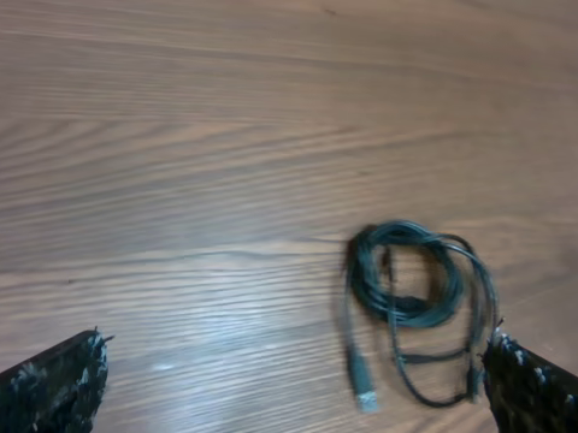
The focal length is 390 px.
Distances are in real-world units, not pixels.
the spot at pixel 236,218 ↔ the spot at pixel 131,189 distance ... 3 inches
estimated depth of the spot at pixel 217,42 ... 16 inches
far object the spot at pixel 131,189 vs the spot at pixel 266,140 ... the spot at pixel 266,140
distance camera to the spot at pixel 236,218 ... 13 inches
